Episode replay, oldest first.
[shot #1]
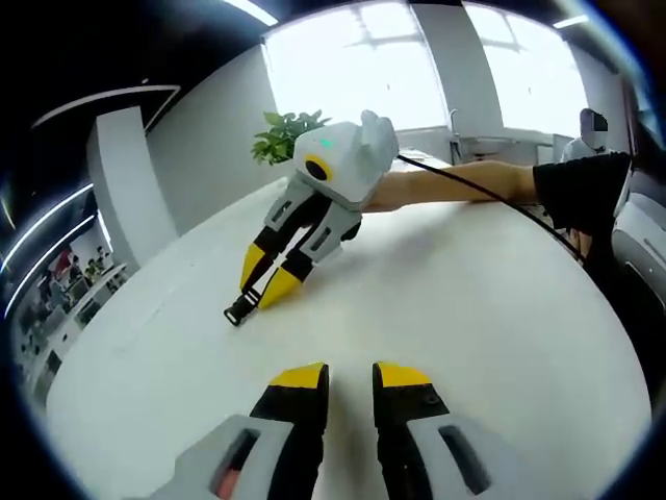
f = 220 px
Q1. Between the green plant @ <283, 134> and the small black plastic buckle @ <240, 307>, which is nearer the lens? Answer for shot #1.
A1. The small black plastic buckle.

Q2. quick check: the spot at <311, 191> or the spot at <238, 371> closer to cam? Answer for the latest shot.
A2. The spot at <238, 371>.

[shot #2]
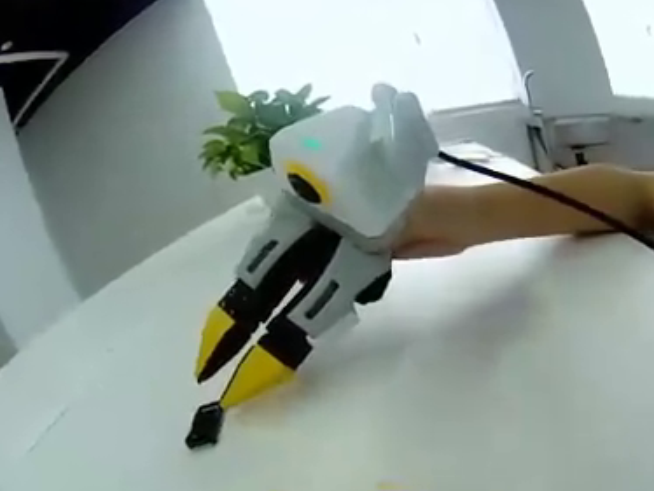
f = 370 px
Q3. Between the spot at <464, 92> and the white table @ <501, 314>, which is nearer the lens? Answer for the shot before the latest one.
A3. The white table @ <501, 314>.

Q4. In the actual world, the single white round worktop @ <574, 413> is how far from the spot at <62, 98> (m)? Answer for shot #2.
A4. 3.391 m.

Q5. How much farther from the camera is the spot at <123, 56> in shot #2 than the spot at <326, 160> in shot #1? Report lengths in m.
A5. 2.033 m.

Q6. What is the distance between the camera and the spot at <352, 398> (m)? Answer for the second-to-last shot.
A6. 0.112 m.

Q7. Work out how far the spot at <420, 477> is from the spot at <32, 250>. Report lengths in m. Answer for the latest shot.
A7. 2.934 m.

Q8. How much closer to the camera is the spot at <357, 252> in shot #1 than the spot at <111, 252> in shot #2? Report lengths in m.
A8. 2.363 m.

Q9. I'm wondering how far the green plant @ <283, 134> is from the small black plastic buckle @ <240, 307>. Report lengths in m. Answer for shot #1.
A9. 0.810 m.

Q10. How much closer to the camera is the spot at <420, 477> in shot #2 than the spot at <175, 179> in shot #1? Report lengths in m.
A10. 1.987 m.

